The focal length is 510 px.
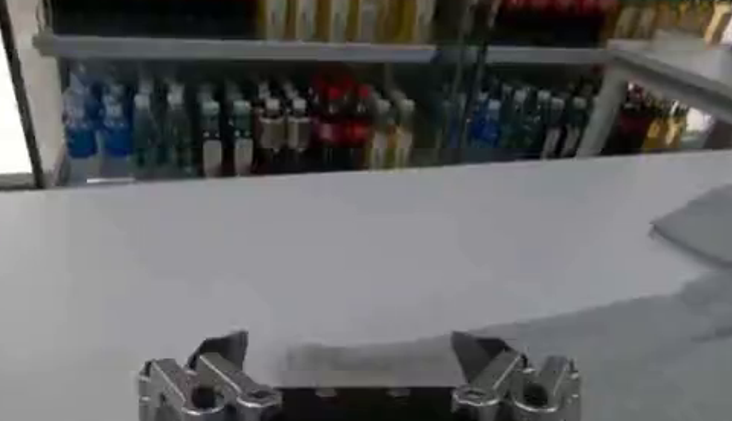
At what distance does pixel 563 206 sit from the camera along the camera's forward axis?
0.466 m

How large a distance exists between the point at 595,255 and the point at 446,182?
0.461 ft

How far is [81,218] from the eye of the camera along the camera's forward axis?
34.8cm

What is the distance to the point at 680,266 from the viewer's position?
407mm

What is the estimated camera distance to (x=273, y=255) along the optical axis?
0.344 metres

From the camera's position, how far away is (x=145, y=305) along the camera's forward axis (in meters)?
0.286

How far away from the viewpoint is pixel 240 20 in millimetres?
1104

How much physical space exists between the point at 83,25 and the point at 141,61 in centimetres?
23.2

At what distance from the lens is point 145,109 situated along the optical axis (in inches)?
42.00

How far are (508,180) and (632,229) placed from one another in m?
0.112

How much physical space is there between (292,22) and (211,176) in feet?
1.332

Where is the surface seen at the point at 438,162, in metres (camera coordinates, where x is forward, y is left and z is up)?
(1.372, -0.190, 0.128)

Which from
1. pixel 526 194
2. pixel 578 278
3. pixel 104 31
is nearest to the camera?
pixel 578 278

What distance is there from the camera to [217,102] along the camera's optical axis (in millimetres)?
1160

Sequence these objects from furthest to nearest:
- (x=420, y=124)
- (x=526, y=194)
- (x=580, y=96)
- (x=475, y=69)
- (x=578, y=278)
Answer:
(x=580, y=96), (x=420, y=124), (x=475, y=69), (x=526, y=194), (x=578, y=278)

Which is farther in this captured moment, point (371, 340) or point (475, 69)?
point (475, 69)

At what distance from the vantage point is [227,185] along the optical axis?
1.367 ft

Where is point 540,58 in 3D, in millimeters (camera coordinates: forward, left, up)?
(1381, -459, 402)

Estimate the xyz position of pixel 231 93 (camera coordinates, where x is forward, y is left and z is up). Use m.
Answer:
(1.223, 0.335, 0.288)

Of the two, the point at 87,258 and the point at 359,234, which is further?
the point at 359,234

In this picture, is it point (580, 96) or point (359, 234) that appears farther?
point (580, 96)

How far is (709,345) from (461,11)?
3.301 ft

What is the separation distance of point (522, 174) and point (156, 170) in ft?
2.987
